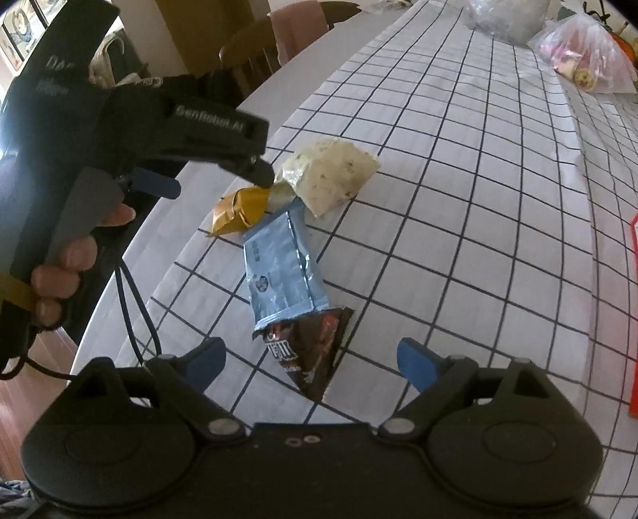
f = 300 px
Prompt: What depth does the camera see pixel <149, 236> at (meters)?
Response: I'd say 0.275 meters.

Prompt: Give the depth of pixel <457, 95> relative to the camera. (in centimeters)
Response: Depth: 29.9 centimeters.

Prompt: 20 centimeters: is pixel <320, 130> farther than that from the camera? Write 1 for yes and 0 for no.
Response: 1

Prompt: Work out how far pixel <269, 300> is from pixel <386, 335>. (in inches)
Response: They're about 3.2 inches apart.

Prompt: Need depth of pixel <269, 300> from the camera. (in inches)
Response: Depth: 7.8 inches.

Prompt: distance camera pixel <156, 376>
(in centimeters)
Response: The depth is 7.2 centimeters.

